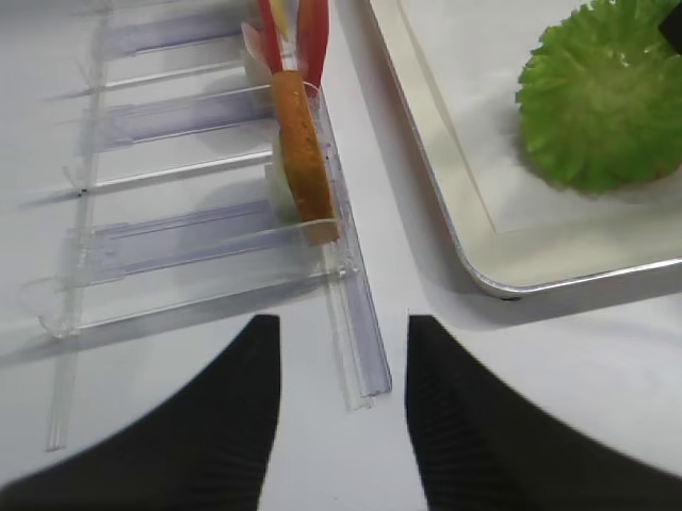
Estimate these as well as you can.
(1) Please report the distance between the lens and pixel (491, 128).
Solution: 40.8cm
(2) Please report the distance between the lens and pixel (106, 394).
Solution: 31.6cm
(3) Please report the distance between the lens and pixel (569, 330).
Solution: 31.9cm
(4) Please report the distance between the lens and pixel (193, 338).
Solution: 33.2cm
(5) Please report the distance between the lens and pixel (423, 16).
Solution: 48.8cm
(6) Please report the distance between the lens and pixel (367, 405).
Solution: 30.1cm
